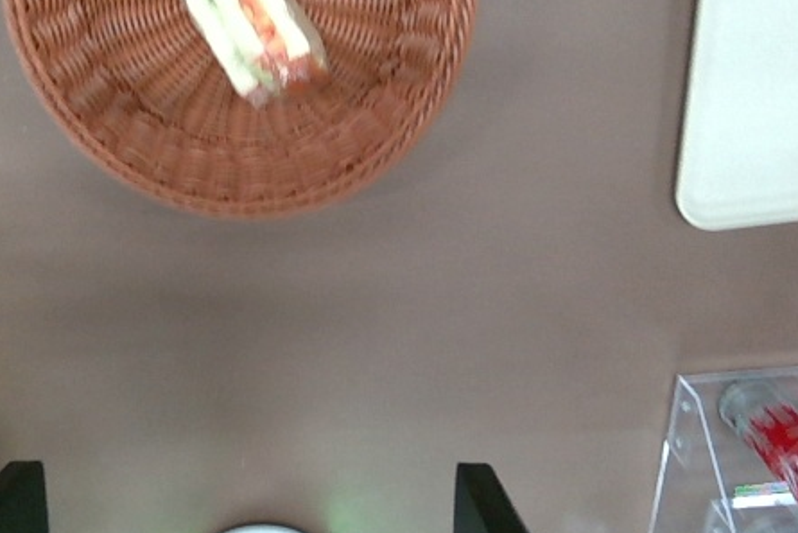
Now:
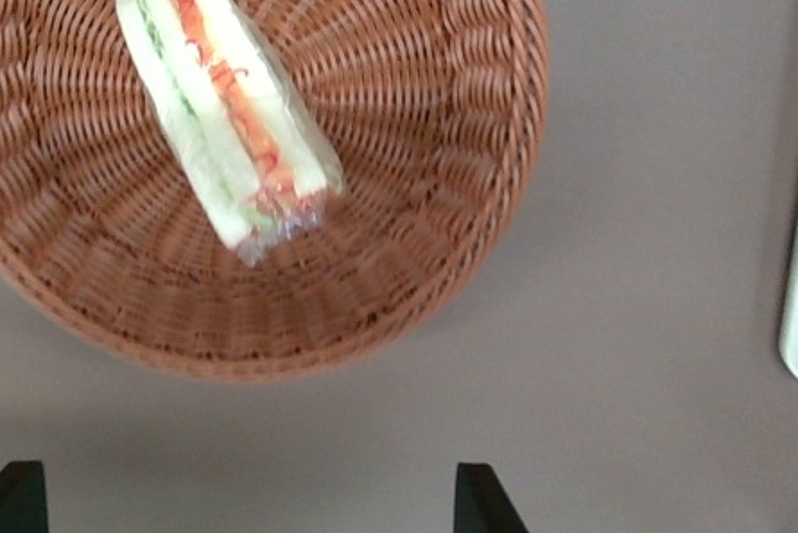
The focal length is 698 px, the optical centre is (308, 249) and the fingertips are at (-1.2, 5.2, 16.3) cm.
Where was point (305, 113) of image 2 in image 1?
[296, 5]
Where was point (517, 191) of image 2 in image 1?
[456, 64]
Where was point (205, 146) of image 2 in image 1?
[222, 25]
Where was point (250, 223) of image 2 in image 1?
[256, 78]
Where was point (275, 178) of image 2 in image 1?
[273, 46]
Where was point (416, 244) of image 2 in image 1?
[384, 111]
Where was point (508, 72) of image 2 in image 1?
out of view
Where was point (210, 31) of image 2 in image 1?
out of view
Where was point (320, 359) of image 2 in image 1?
[310, 199]
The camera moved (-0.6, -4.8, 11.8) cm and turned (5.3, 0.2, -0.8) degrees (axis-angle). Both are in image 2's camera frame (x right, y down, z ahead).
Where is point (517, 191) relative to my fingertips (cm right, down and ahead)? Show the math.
Same point in image 1: (456, 64)
Lens distortion: small
Corrected for the turn = (456, 64) rotated by (-5.3, -0.2, 0.8) degrees = (453, 134)
Parallax in x = 453 - 517 = -64 px
Pixels from centre = 453 - 308 = 145 px
Depth = (focal length · move right - pixels from centre · move ahead) / parallax = (698 · (-0.6) - 145 · 11.8) / (-64) = (-418.8 - 1711) / (-64) = -2129.8 / (-64) = 33.3 cm
Right of the camera = (x - centre x) · depth / focal length = (517 - 308) · 33.3 / 698 = 10.0 cm
Down from the camera = (y - centre y) · depth / focal length = (191 - 249) · 33.3 / 698 = -2.8 cm
Offset = (right, down, depth) - fingertips = (10.0, -2.8, 33.3) - (-1.2, 5.2, 16.3) = (11.2, -8.0, 17.0) cm
Between the fingers? no
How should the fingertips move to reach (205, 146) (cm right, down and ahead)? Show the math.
Same point in image 1: (222, 25)
Lens distortion: small
Corrected for the turn = (222, 25) rotated by (-5.3, -0.2, 0.8) degrees = (224, 93)
Parallax in y = 93 - 146 = -53 px
Pixels from centre = 93 - 249 = -156 px
Depth = (focal length · move down - pixels from centre · move ahead) / parallax = (698 · (-4.8) - (-156) · 11.8) / (-53) = (-3350.4 - (-1840.8)) / (-53) = -1509.6 / (-53) = 28.5 cm
Right of the camera = (x - centre x) · depth / focal length = (205 - 308) · 28.5 / 698 = -4.2 cm
Down from the camera = (y - centre y) · depth / focal length = (146 - 249) · 28.5 / 698 = -4.2 cm
Offset = (right, down, depth) - fingertips = (-4.2, -4.2, 28.5) - (-1.2, 5.2, 16.3) = (-3.0, -9.4, 12.2) cm
Between the fingers? no
